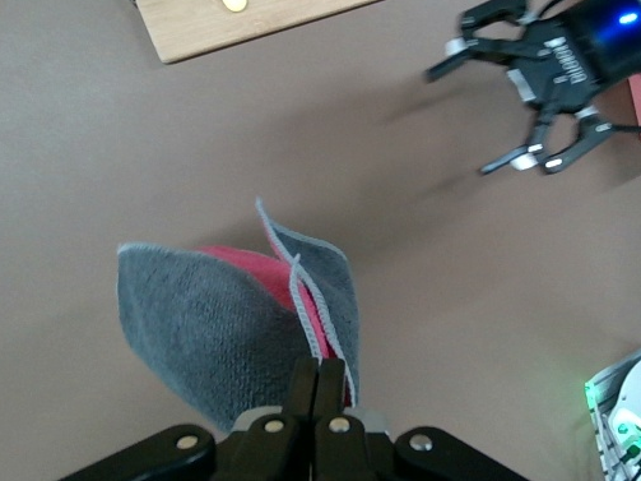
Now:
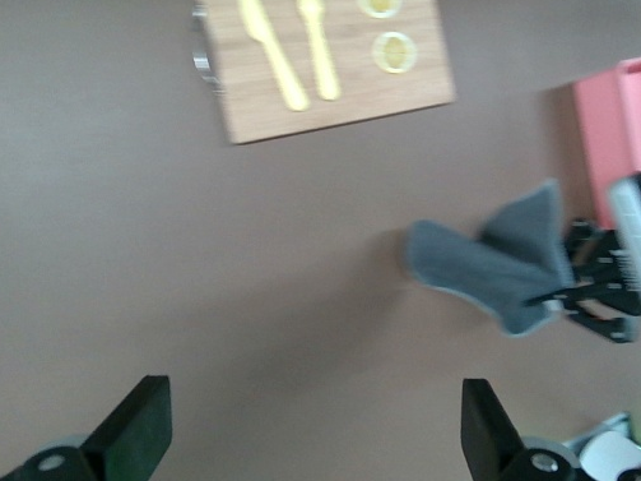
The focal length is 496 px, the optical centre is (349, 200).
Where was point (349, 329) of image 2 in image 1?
hidden
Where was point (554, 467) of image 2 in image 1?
on the gripper
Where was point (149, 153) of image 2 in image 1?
[56, 86]
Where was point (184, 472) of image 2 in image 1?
hidden
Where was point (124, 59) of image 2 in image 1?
out of view
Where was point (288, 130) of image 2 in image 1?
[228, 38]
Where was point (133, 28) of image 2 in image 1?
out of view
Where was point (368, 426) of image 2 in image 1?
[372, 376]
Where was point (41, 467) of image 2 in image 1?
on the gripper
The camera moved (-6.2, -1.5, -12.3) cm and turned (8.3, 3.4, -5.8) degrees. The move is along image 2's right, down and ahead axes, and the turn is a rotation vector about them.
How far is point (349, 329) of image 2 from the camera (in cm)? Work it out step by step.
Match in image 1: hidden, so can't triangulate
Depth by eye ≈ 69.6 cm
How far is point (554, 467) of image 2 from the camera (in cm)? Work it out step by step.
Match in image 1: it moves with the camera, so can't triangulate
Depth by eye ≈ 10.1 cm
